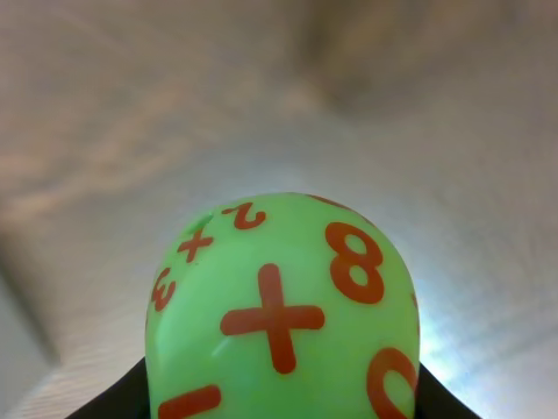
Input: I need to know: is the point at (x=260, y=248) nearer the camera than the point at (x=358, y=168) is?
Output: yes
Input: How far from the camera would you say the point at (x=281, y=277) is, in centimeters? Tell me briefly.
Output: Close to 6.0 cm.
Input: Can you tell how far the point at (x=56, y=346) is from the camera, in centimeters? Answer in a sentence.
Output: I'd estimate 25.9 cm.
Input: I need to know which of the point at (x=286, y=244) and the point at (x=129, y=69) is farther from the camera. Answer in a sentence.
Output: That's the point at (x=129, y=69).
Input: Please report the distance between the lens and the point at (x=214, y=132). (Unit: centimeters) Tell me briefly.
Output: 19.0 cm, roughly.
Input: Between the point at (x=56, y=346) and the point at (x=358, y=168), how far is it, in centimeters? Tell me briefly.
Output: Roughly 23.6 cm.
